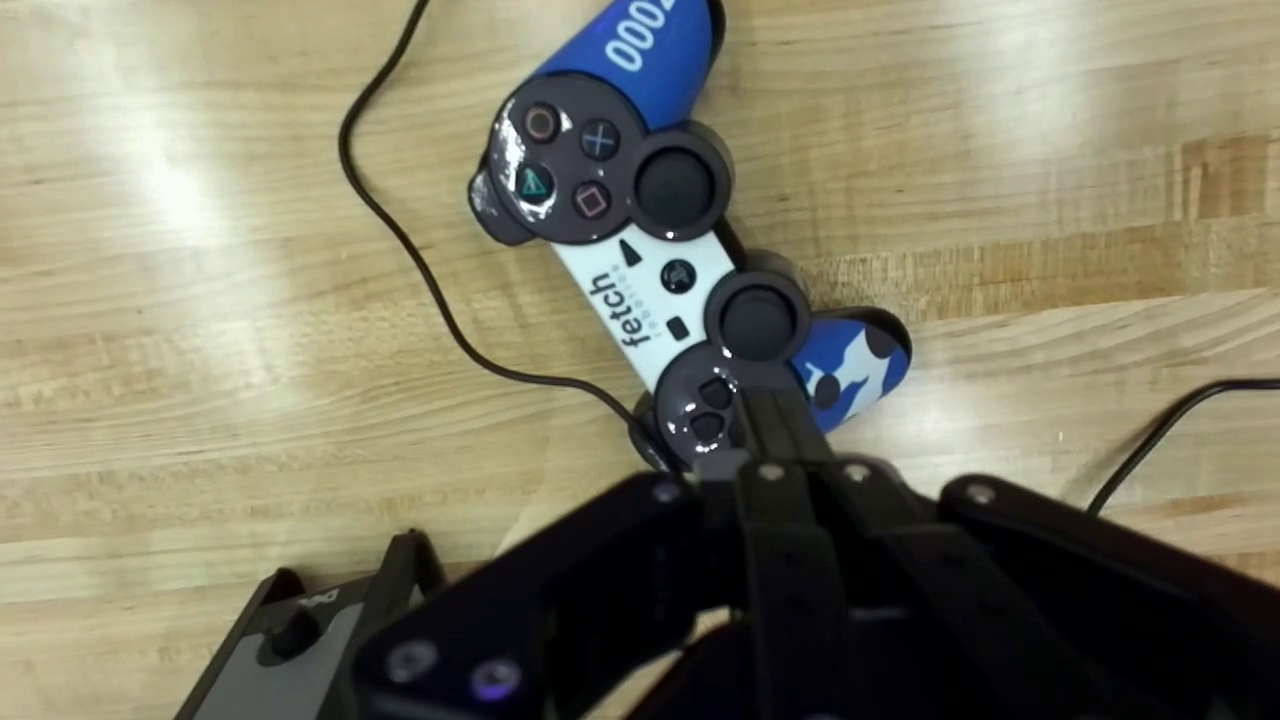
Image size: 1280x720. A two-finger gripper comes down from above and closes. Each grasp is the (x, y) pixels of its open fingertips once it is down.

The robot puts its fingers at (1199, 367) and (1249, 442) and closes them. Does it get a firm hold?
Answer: No

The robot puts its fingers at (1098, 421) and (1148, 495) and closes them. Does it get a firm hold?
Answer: Yes

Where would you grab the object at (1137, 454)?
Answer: [[1099, 436], [1142, 481]]

